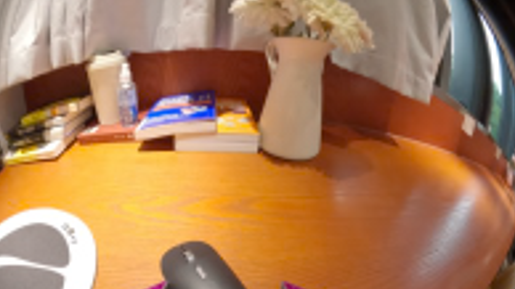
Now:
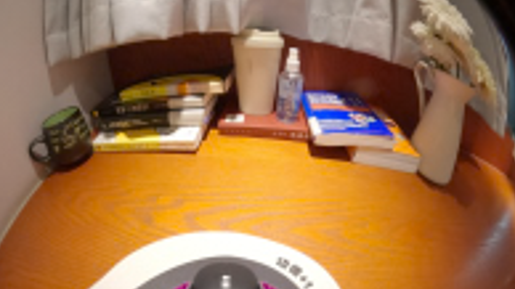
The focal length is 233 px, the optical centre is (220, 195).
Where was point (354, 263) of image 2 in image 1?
[122, 229]
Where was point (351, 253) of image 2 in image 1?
[124, 221]
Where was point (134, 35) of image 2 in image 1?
[15, 79]
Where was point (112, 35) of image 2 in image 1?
[6, 80]
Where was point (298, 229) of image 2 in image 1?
[91, 204]
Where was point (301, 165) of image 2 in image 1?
[124, 159]
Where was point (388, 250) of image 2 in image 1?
[167, 219]
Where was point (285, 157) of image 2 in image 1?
[115, 155]
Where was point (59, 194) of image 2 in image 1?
out of view
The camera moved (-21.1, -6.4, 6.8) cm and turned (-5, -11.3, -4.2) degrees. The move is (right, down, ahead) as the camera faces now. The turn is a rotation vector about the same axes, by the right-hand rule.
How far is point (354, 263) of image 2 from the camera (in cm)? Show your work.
Same point in image 1: (122, 229)
Lens distortion: too large to triangulate
Estimated depth ≈ 21.3 cm
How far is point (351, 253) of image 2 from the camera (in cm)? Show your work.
Same point in image 1: (124, 221)
Lens distortion: too large to triangulate
Estimated depth ≈ 22.3 cm
